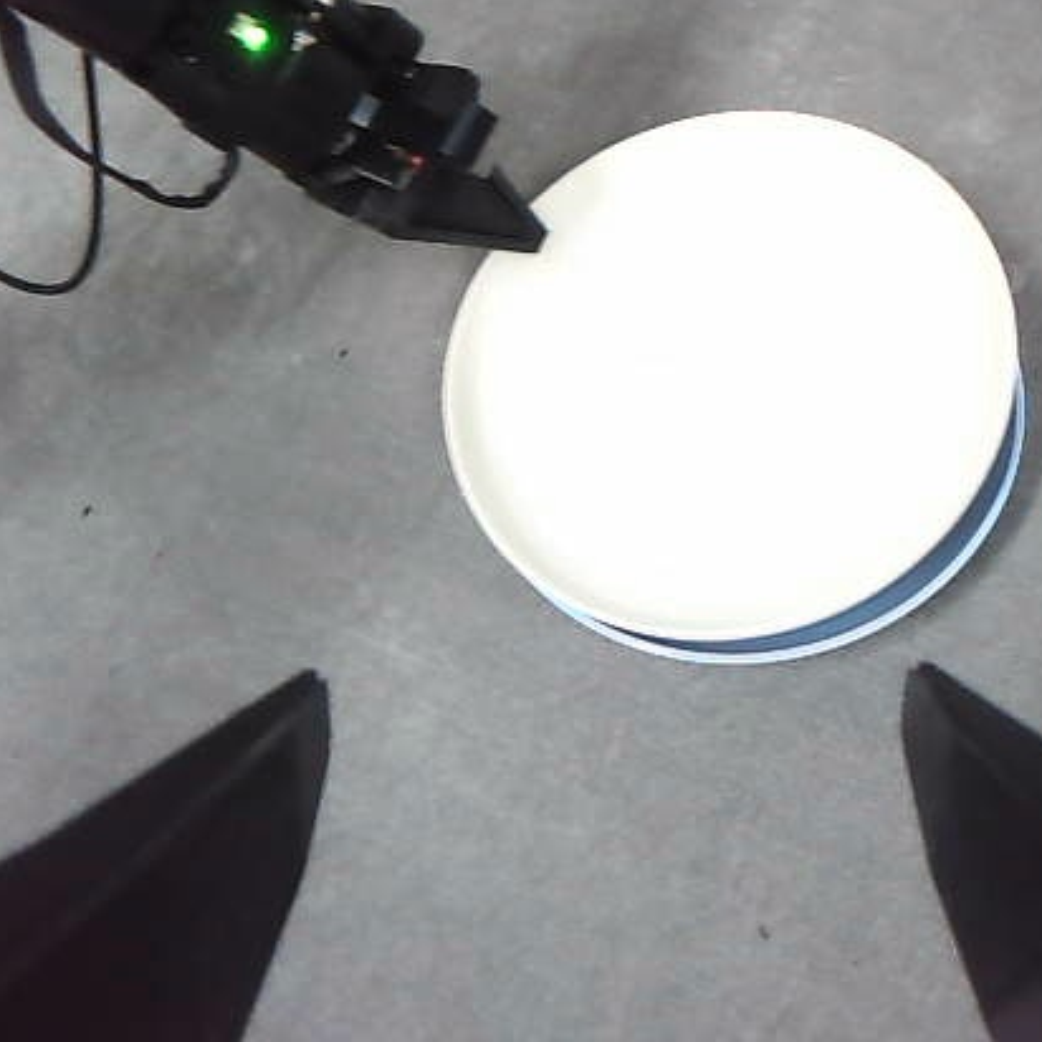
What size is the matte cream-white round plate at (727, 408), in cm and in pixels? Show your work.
Physical size ≈ 20.1 cm
Edges: (548, 593), (919, 161)
Apparent size = √((919 − 548)² + (593 − 161)²) = 569 px
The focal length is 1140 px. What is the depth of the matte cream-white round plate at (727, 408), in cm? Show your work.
Distance = focal length × physical size ÷ apparent size = 1140 × 20.1 ÷ 569 = 40.3 cm
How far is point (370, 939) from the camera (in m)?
0.372
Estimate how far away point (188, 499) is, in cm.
46.5
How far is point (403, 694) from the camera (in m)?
0.410
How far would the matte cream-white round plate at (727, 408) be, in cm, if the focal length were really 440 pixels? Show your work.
Distance = focal length × physical size ÷ apparent size = 440 × 20.1 ÷ 569 = 15.5 cm
